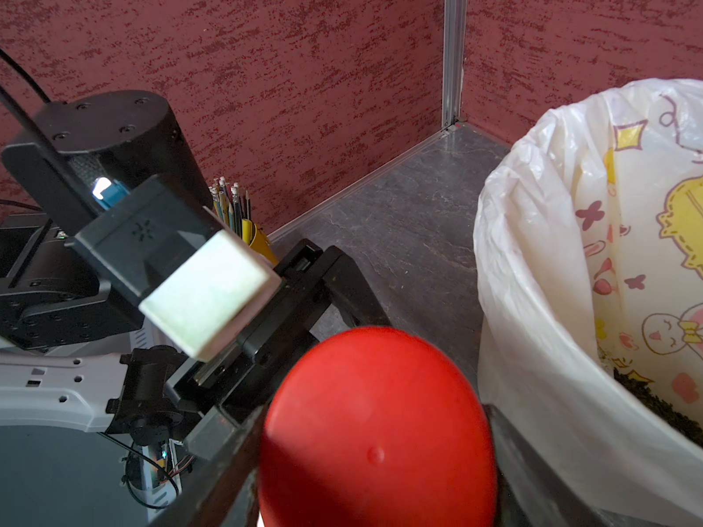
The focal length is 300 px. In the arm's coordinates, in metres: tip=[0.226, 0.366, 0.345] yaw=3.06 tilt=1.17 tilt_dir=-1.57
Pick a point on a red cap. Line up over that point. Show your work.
Red cap: at (378, 449)
Going straight down, the gripper lands at: (373, 426)
Offset right in the image ≈ 0.005 m
Offset up in the image ≈ -0.009 m
Image right, in the arm's axes = (cos(yaw), sin(yaw)) = (cos(3.06), sin(3.06)) = (-0.997, 0.082)
Image up, in the arm's axes = (-sin(yaw), cos(yaw)) = (-0.082, -0.997)
Move = offset right × image right + offset up × image up = 0.005 × (-0.997, 0.082) + (-0.009) × (-0.082, -0.997) = (-0.004, 0.009) m
Target = tip + move = (0.226, 0.366) + (-0.004, 0.009) = (0.222, 0.375) m
Distance to move = √((-0.004)² + 0.009²) = 0.010 m
Lined up before the move (within 0.02 m)? 0.010 < 0.02, so yes
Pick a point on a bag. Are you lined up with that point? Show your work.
Bag: at (635, 231)
Going straight down, the gripper lands at: (373, 426)
Offset right in the image ≈ 0.203 m
Offset up in the image ≈ 0.156 m
Image right, in the arm's axes = (cos(yaw), sin(yaw)) = (cos(3.06), sin(3.06)) = (-0.997, 0.082)
Image up, in the arm's axes = (-sin(yaw), cos(yaw)) = (-0.082, -0.997)
Move = offset right × image right + offset up × image up = 0.203 × (-0.997, 0.082) + 0.156 × (-0.082, -0.997) = (-0.215, -0.139) m
Target = tip + move = (0.226, 0.366) + (-0.215, -0.139) = (0.011, 0.227) m
Distance to move = √((-0.215)² + (-0.139)²) = 0.256 m
Lined up (within 0.02 m)? 0.256 ≥ 0.02, so no
